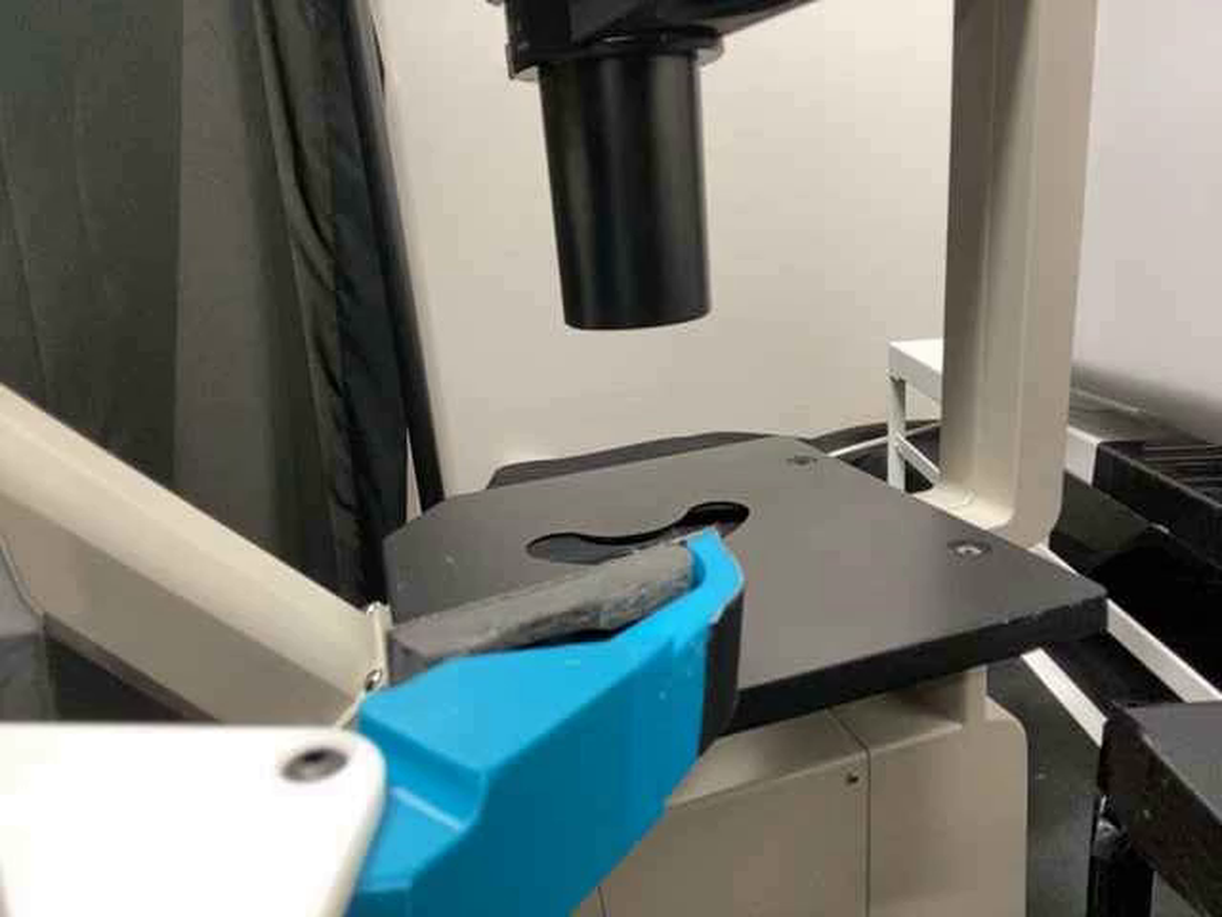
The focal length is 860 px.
Q1. Do you know how wide the round black tube is in inches?
A1. 1.6

Q2. Longest side of the round black tube — how long in inches?
A2. 2.7

Q3. The round black tube is how far from the camera in inches?
A3. 8.6

